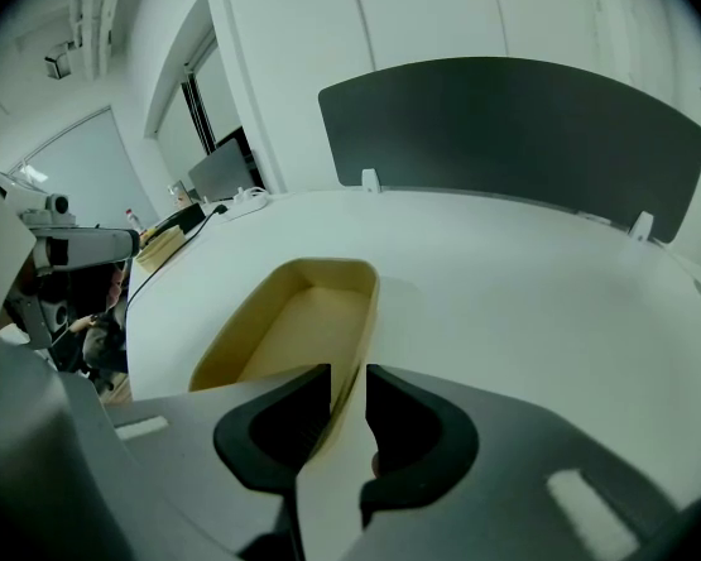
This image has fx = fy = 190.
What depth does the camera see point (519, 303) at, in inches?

It's about 6.0 in away.

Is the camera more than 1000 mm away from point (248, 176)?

No

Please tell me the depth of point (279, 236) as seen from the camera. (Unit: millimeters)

It's roughly 359 mm from the lens.

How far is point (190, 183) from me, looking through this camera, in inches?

About 58.1 in from the camera.

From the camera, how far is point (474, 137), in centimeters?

Close to 24.6 cm.

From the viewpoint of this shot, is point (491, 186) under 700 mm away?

Yes

